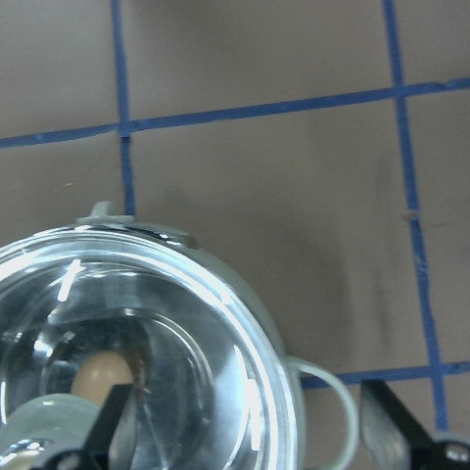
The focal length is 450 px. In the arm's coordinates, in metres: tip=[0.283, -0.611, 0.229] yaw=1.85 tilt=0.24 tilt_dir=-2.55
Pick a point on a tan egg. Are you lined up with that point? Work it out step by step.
Tan egg: pixel (106, 369)
Spot straight below the gripper: (247, 360)
Offset right in the picture ≈ -0.098 m
Offset up in the picture ≈ -0.011 m
Picture right, in the arm's axes = (cos(yaw), sin(yaw)) = (cos(1.85), sin(1.85)) = (-0.276, 0.961)
Picture up, in the arm's axes = (-sin(yaw), cos(yaw)) = (-0.961, -0.276)
Move = offset right * picture right + offset up * picture up = -0.098 * (-0.276, 0.961) + (-0.011) * (-0.961, -0.276) = (0.038, -0.091) m
Goal = tip + move = (0.283, -0.611) + (0.038, -0.091) = (0.321, -0.702) m
Distance to move = sqrt(0.038^2 + (-0.091)^2) = 0.099 m
Lined up (within 0.02 m)? 0.099 >= 0.02, so no
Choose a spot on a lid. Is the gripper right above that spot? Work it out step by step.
Lid: pixel (6, 338)
Spot straight below the gripper: (247, 360)
Offset right in the picture ≈ -0.174 m
Offset up in the picture ≈ 0.009 m
Picture right, in the arm's axes = (cos(yaw), sin(yaw)) = (cos(1.85), sin(1.85)) = (-0.276, 0.961)
Picture up, in the arm's axes = (-sin(yaw), cos(yaw)) = (-0.961, -0.276)
Move = offset right * picture right + offset up * picture up = -0.174 * (-0.276, 0.961) + 0.009 * (-0.961, -0.276) = (0.039, -0.170) m
Goal = tip + move = (0.283, -0.611) + (0.039, -0.170) = (0.322, -0.781) m
Distance to move = sqrt(0.039^2 + (-0.170)^2) = 0.174 m
Lined up (within 0.02 m)? 0.174 >= 0.02, so no
